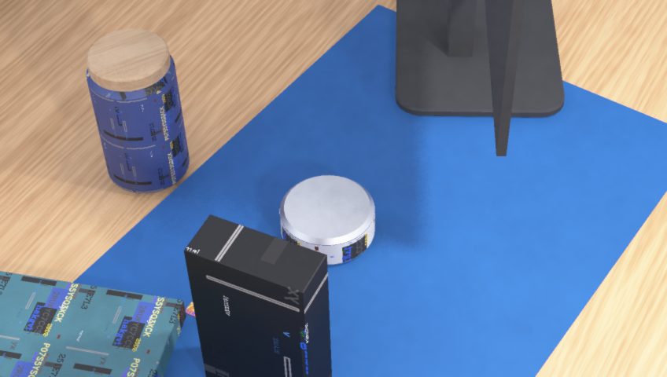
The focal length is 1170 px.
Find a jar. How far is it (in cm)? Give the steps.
Position in the image: (138, 110)
Endpoints: (121, 30), (157, 191)
Span in pixels = sqrt((157 - 121)^2 + (191 - 30)^2) = 165 px
Physical span ≈ 15.5 cm
Distance from the camera = focal length * physical span / span in pixels = 1170 * 15.5 / 165 = 109.9 cm
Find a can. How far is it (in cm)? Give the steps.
Position in the image: (329, 217)
Endpoints: (280, 220), (374, 220)
Span in pixels = 374 - 280 = 94 px
Physical span ≈ 8.3 cm
Distance from the camera = focal length * physical span / span in pixels = 1170 * 8.3 / 94 = 103.3 cm
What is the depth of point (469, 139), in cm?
114.8
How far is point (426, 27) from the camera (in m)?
1.254
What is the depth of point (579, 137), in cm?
114.7
